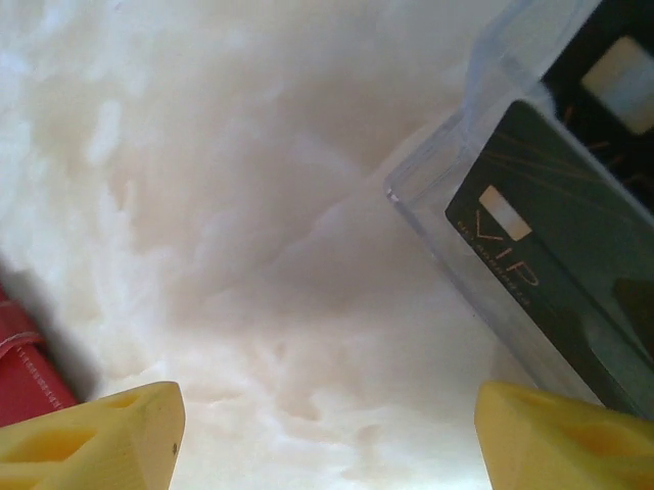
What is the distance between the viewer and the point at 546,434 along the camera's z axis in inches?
2.60

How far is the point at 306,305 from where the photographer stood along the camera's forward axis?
12.1 cm

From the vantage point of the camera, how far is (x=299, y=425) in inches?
4.83

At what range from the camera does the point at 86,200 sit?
0.155 metres

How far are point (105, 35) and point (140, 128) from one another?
4.1 cm

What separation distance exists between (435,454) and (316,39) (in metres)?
0.123

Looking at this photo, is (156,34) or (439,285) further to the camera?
(156,34)

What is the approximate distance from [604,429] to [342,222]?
0.075 m

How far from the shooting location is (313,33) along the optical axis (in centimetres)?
11.8

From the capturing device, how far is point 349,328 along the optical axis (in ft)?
0.381

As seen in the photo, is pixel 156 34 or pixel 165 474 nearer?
pixel 165 474

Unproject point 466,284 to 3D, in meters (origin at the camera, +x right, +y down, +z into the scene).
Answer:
(0.036, 0.009, 0.104)

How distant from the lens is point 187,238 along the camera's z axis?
13.7 centimetres

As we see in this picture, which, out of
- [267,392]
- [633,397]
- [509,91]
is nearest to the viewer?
[633,397]

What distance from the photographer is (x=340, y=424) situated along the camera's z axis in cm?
11.8

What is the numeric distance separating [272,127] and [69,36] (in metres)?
0.102

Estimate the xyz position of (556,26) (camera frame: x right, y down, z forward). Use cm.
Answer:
(5.5, -5.3, 9.5)
